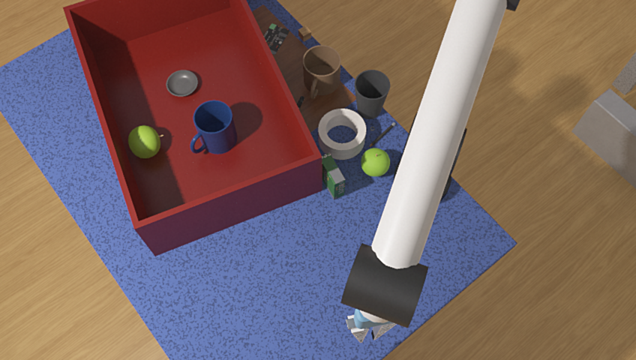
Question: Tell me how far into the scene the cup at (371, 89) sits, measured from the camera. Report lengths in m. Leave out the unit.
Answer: 1.51

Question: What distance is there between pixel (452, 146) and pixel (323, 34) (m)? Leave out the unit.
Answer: 1.86

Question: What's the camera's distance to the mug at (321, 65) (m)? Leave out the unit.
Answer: 1.59

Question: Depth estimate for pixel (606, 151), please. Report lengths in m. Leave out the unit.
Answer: 2.39

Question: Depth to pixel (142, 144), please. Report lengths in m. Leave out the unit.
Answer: 1.42

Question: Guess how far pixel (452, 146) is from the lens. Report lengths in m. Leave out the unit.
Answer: 0.94

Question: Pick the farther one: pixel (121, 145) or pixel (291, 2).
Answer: pixel (291, 2)

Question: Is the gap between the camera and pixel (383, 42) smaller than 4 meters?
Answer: Yes.

